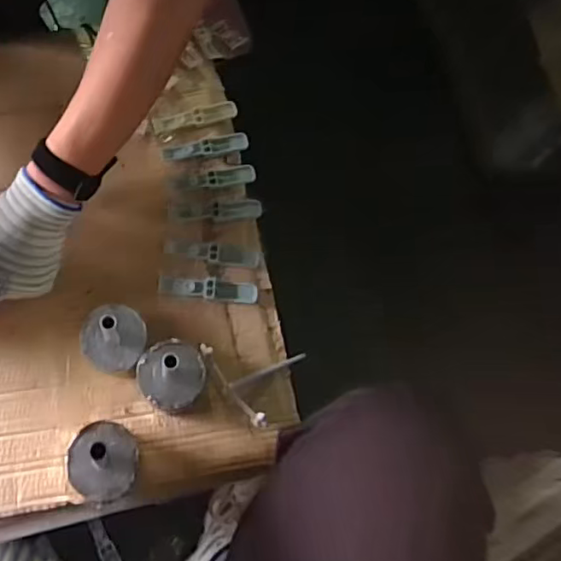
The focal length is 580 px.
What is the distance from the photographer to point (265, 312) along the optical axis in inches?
24.70

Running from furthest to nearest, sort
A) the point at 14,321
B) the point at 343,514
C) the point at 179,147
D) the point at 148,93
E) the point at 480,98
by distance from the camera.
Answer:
1. the point at 480,98
2. the point at 179,147
3. the point at 14,321
4. the point at 148,93
5. the point at 343,514

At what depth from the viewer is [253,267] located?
63.1 cm

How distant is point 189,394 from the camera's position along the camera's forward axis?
544 mm

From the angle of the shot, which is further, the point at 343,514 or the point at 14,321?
the point at 14,321

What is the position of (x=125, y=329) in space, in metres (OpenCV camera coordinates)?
(-0.150, 0.044, 0.546)

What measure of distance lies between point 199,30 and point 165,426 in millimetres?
478

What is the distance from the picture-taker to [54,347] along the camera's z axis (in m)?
0.569

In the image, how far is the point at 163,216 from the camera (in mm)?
619

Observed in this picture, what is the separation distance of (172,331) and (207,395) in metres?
0.075

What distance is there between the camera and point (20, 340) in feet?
1.856

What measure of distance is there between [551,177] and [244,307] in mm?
764

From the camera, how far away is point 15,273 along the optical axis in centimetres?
50.6

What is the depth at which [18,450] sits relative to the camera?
21.00 inches

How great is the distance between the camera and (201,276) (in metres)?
0.614

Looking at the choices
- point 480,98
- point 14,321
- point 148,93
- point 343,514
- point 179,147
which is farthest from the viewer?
point 480,98

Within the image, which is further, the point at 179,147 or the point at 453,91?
the point at 453,91

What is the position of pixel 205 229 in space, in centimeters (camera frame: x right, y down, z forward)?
(-8.5, -5.8, 62.8)

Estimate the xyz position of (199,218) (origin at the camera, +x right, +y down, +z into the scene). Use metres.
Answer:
(-0.092, -0.070, 0.626)

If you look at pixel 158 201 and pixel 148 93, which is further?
pixel 158 201

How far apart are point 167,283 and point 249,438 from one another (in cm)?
16.9

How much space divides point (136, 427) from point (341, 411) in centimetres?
20.6

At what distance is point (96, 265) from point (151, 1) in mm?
283
